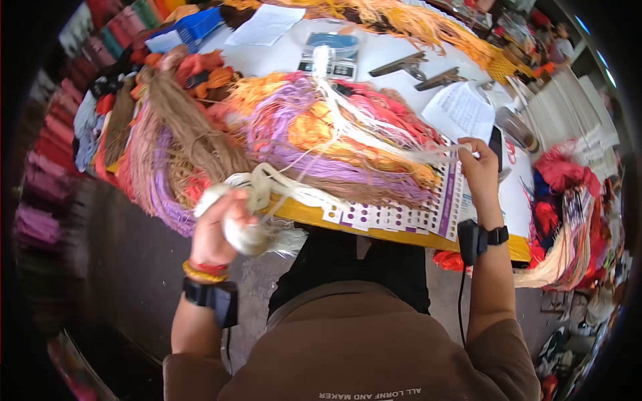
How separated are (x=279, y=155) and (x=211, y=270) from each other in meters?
0.247

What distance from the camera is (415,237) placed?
1.225 feet

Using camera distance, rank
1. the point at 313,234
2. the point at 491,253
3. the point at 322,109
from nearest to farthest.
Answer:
the point at 491,253
the point at 322,109
the point at 313,234

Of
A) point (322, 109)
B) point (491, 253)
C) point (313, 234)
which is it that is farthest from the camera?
point (313, 234)

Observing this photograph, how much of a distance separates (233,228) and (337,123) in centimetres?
26.5

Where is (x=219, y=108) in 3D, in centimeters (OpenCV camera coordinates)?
(-24.8, -22.4, 40.6)

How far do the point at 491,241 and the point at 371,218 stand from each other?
0.734ft

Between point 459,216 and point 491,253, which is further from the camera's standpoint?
point 459,216

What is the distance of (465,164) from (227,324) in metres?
0.418

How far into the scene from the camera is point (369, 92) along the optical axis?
42.8 cm

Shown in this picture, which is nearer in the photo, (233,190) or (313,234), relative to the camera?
(233,190)

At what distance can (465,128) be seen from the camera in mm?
452

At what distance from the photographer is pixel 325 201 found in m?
0.375

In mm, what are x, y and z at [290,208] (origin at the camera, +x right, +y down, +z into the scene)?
(-61, 10, 378)

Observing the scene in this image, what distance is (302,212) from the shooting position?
375 mm

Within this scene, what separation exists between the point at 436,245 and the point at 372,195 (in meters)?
0.174

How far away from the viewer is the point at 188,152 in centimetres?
31.9

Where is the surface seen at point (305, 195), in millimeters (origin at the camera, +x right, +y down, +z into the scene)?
(-34, -14, 377)

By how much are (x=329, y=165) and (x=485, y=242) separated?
0.304m

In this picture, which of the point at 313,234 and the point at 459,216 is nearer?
the point at 459,216

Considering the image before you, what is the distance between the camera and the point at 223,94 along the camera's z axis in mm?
409

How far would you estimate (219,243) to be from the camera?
248 millimetres

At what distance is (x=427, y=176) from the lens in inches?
15.22
